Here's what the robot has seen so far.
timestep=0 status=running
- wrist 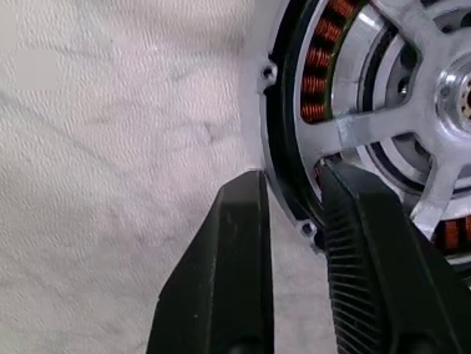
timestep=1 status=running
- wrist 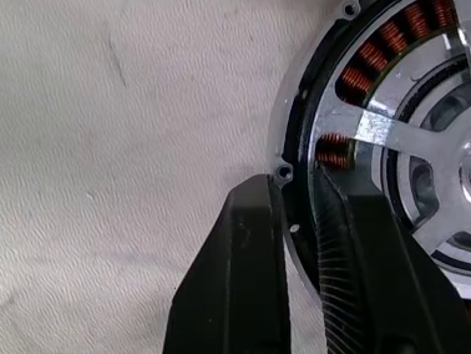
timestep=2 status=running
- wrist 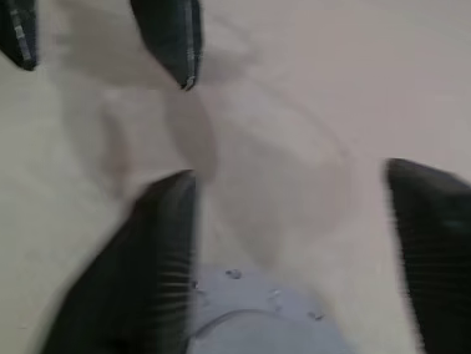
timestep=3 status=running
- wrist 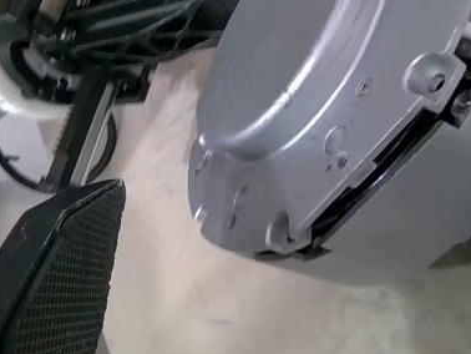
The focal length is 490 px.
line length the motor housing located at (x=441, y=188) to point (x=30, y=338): 6.3 centimetres
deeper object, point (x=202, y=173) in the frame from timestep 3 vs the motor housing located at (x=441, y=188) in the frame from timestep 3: Point (x=202, y=173) in the frame from timestep 3
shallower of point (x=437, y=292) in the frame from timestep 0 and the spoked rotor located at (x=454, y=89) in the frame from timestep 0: Point (x=437, y=292) in the frame from timestep 0
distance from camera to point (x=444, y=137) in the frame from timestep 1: 10.2 centimetres
